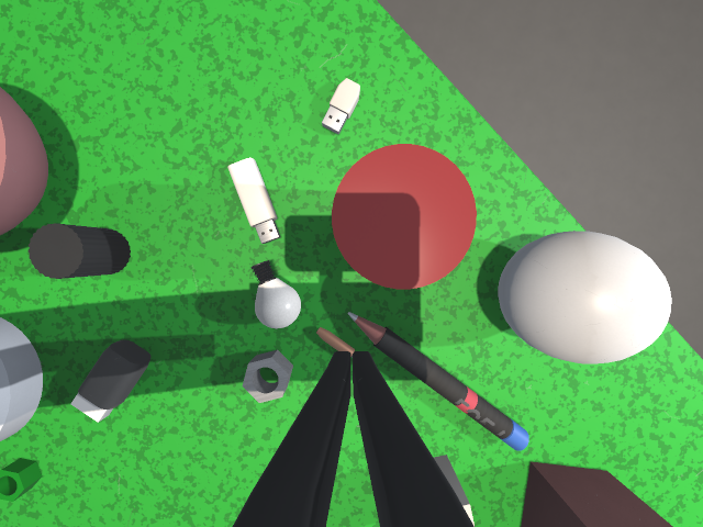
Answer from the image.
The direct distance between the cylinder @ (403, 216) and the spot at pixel (606, 373) works out to 19.2 cm.
In this image, the depth of the nut @ (265, 387) is roughly 17.1 cm.
The estimated distance from the plug @ (334, 340) to the ball @ (584, 296) is 12.8 cm.
The distance from the camera to the marker @ (444, 383) is 16.3 cm.
The marker @ (444, 383) and the USB stick @ (255, 199) are 16.1 cm apart.
The ball @ (584, 296) has a depth from the camera of 11.2 cm.
Seen from the camera, the USB stick @ (255, 199) lies at a depth of 16.3 cm.
